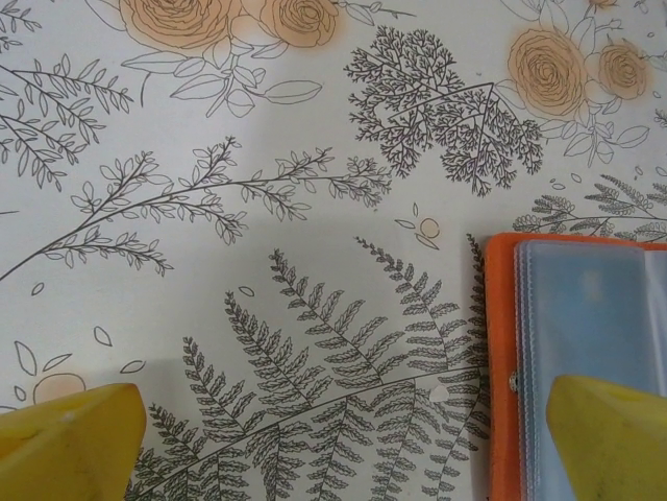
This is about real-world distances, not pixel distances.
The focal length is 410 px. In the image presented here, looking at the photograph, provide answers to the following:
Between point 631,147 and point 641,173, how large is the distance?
12 millimetres

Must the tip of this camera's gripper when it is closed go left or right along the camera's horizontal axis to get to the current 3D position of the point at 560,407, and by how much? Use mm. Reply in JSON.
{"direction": "right", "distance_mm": 47}

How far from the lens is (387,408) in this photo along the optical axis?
0.14 meters

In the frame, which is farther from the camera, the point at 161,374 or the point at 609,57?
the point at 609,57

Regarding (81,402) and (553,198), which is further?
(553,198)

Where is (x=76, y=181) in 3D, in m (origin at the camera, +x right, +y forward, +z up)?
(-0.078, 0.120, 0.021)

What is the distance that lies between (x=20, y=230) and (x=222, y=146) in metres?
0.06

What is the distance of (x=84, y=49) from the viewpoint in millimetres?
126

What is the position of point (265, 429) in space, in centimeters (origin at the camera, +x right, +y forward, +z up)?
(-2.2, 12.5, -5.5)

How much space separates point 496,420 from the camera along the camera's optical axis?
5.37 inches

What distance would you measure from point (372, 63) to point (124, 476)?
0.15 meters

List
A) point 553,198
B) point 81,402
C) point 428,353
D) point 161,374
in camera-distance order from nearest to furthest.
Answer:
1. point 81,402
2. point 161,374
3. point 428,353
4. point 553,198

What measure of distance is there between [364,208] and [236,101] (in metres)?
0.06

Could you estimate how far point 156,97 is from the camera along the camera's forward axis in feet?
0.42

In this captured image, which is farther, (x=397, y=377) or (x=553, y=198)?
(x=553, y=198)

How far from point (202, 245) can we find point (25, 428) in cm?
6.6

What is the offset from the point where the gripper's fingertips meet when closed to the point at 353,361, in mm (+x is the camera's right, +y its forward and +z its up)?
(4, 41, -2)

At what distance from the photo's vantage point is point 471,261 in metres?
0.15

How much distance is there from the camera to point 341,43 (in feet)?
0.49

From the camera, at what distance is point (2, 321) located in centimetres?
11.1

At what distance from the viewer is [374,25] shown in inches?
6.01

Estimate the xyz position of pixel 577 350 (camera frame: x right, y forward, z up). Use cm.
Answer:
(8.6, 14.4, -3.5)

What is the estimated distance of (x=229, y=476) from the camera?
121mm

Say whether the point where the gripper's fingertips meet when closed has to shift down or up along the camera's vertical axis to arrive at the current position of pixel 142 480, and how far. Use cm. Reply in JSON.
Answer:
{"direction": "down", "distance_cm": 3.1}

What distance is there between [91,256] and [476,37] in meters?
0.16

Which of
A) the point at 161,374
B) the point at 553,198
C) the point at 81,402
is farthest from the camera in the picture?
the point at 553,198

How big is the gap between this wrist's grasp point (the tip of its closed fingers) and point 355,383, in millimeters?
41
